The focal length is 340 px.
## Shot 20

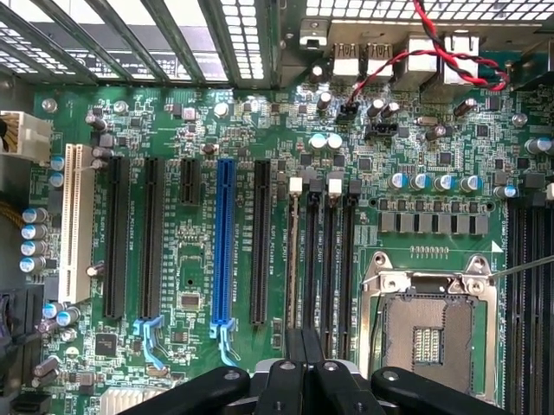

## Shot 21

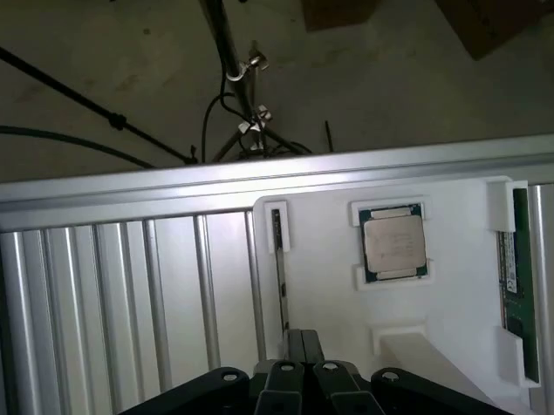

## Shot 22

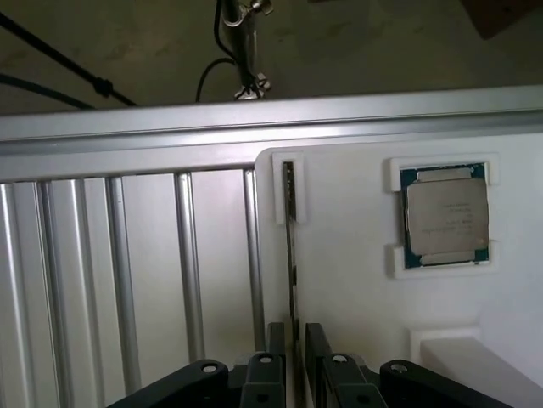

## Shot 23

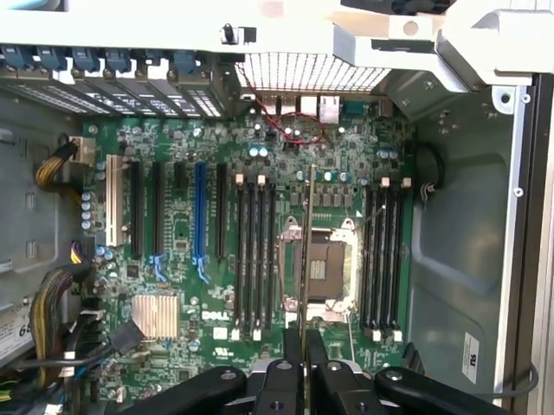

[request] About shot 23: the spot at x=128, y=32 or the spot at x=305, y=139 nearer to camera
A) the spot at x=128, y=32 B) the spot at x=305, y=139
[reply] A
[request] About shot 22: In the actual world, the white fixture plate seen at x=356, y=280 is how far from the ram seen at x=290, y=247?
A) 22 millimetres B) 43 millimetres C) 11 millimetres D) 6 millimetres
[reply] B
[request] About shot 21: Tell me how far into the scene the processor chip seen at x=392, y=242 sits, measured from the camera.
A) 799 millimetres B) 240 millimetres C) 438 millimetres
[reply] B
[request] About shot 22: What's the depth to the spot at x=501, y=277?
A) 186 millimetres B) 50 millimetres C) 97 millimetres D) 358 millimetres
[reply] A
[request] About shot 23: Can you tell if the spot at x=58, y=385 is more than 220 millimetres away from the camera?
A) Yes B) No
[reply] A
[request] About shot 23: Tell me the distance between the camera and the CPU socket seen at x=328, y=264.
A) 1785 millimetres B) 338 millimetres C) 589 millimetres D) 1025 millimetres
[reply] B
